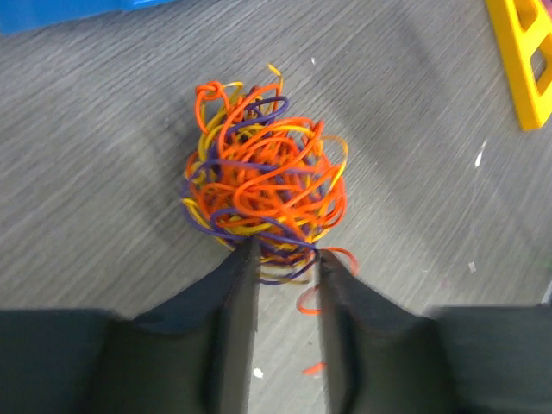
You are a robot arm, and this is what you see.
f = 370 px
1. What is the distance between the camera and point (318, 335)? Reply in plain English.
It's roughly 0.211m from the lens.
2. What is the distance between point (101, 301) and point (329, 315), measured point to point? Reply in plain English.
0.111m
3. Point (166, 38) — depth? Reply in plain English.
The camera is 0.174m from point (166, 38).
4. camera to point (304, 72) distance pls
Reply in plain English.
That's 0.211m.
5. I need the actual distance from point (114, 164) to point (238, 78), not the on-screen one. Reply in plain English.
It's about 0.075m.
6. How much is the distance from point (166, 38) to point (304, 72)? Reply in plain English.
Straight line: 0.077m.
